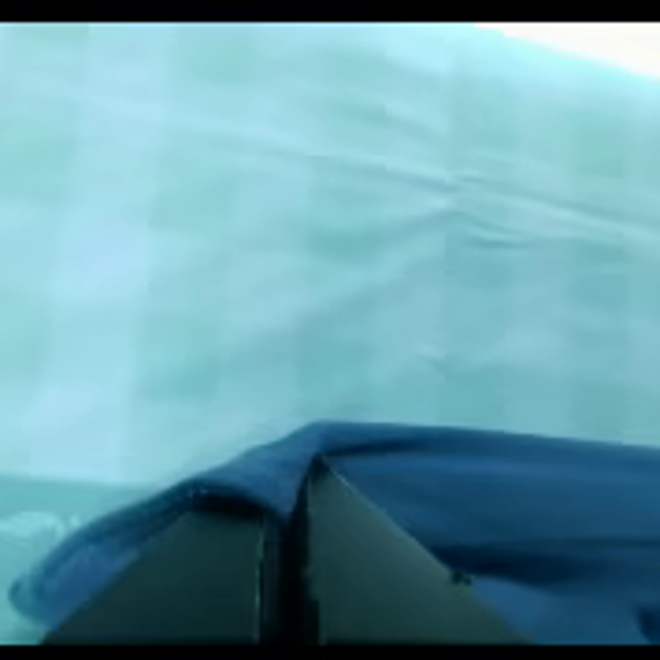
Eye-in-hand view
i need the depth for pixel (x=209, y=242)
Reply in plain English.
I'd say 17.3 inches.
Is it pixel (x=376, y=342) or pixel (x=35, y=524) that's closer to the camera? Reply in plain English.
Pixel (x=35, y=524) sits closer.
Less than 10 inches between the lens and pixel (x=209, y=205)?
No.
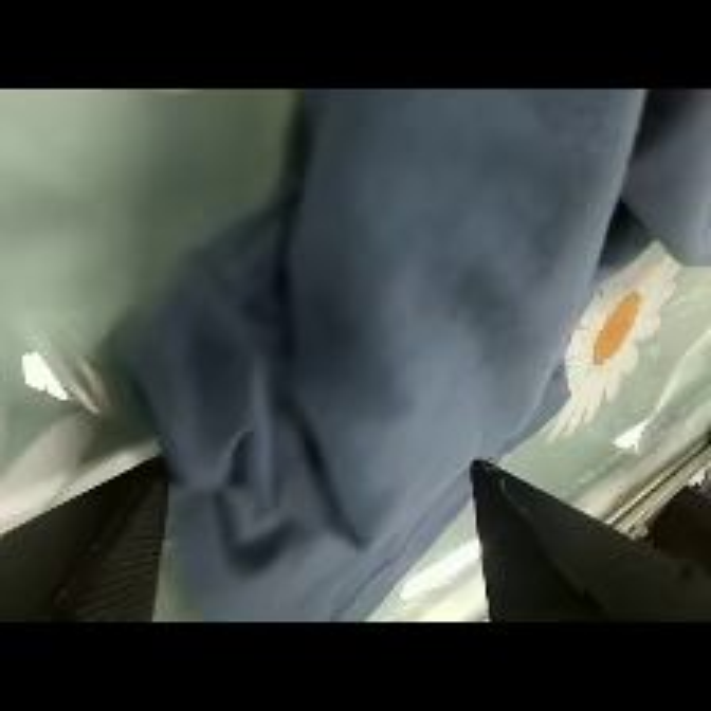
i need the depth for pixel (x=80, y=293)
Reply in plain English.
I'd say 5.9 inches.
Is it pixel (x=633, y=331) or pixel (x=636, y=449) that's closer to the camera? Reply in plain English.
Pixel (x=633, y=331) sits closer.
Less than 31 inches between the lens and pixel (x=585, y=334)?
Yes.
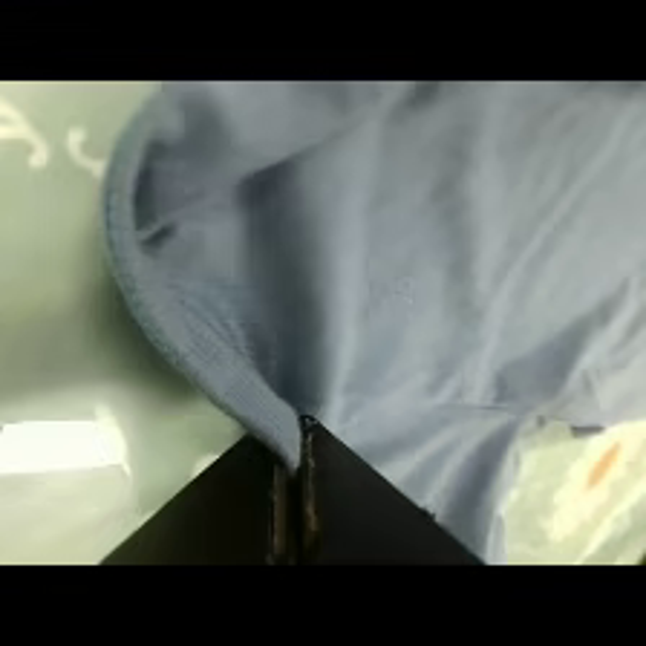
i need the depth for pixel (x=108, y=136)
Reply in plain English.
I'd say 5.1 inches.
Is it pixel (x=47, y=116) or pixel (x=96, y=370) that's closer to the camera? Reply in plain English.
Pixel (x=47, y=116) sits closer.
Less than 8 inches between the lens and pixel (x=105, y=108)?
Yes.
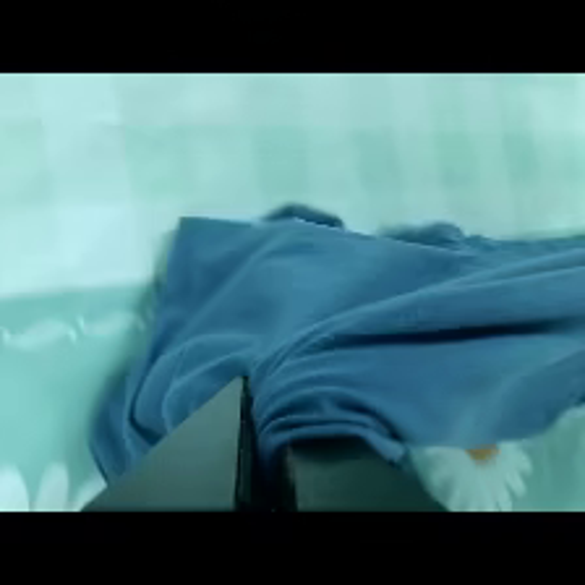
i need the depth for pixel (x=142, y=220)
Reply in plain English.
I'd say 12.8 inches.
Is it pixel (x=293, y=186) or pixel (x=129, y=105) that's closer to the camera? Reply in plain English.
Pixel (x=129, y=105) sits closer.
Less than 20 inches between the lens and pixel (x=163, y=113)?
Yes.
